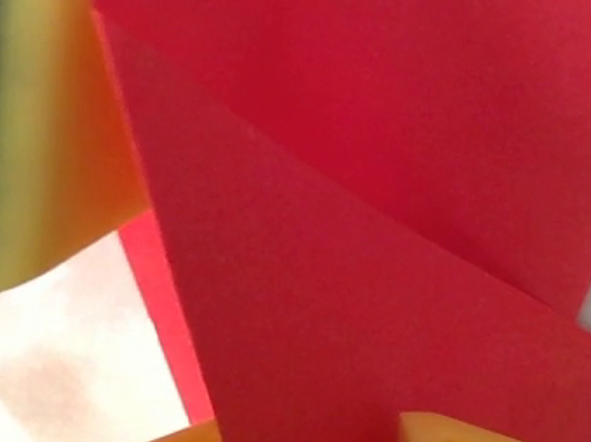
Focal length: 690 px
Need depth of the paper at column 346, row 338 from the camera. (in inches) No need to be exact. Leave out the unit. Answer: 3
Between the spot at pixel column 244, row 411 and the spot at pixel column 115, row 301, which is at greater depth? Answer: spot at pixel column 115, row 301
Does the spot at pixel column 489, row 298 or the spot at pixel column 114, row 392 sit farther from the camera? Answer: spot at pixel column 114, row 392
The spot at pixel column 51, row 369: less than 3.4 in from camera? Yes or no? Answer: no
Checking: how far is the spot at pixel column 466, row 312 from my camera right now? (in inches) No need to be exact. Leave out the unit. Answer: 4
